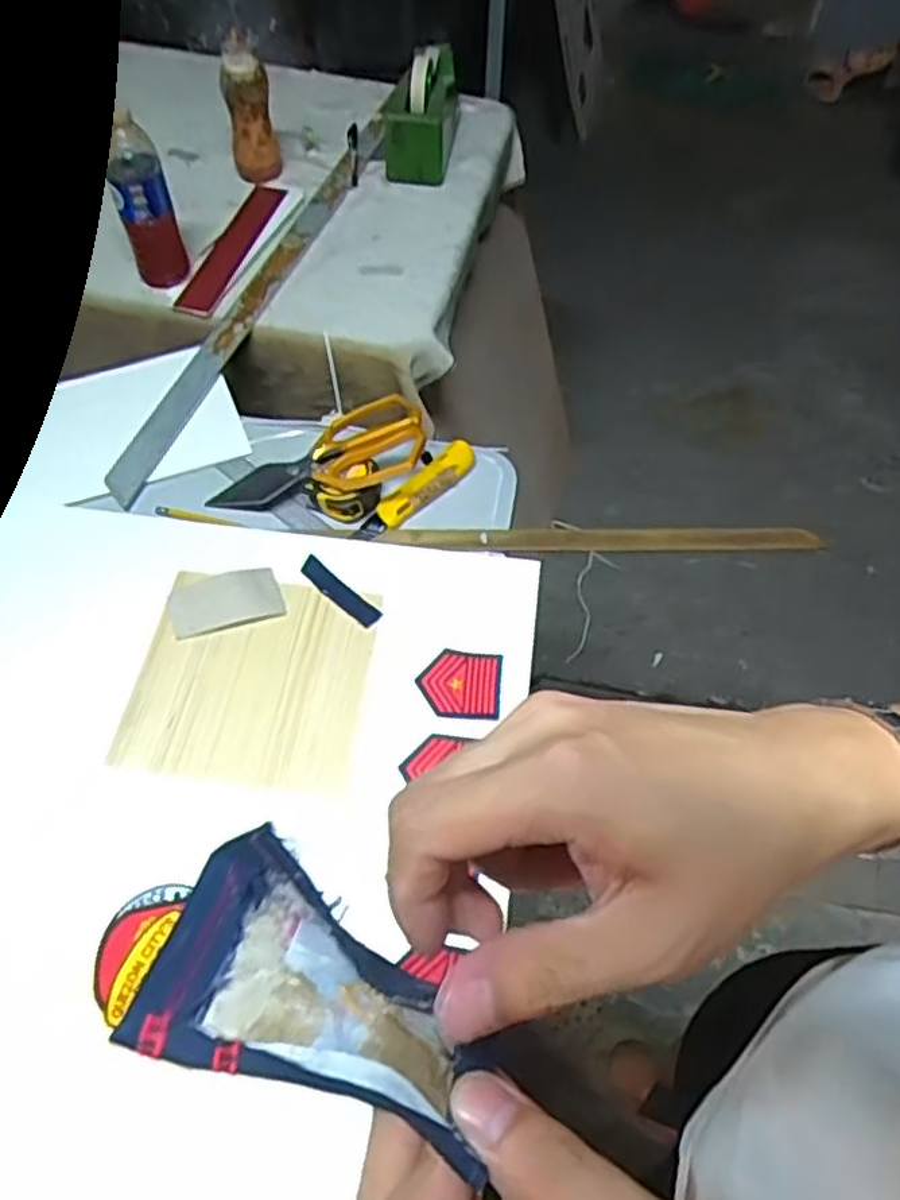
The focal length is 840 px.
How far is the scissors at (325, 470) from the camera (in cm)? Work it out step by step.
Edges: (221, 509), (402, 396)
Real size across the view ≈ 21.0 cm
Apparent size = √((402 - 221)² + (509 - 396)²) = 213 px
Distance from the camera = focal length × real size / apparent size = 840 × 21.0 / 213 = 82.8 cm
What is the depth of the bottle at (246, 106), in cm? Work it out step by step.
Edges: (233, 28), (263, 184)
Real size across the view ≈ 20.9 cm
Apparent size = √((263 - 233)² + (184 - 28)²) = 159 px
Distance from the camera = focal length × real size / apparent size = 840 × 20.9 / 159 = 110.4 cm
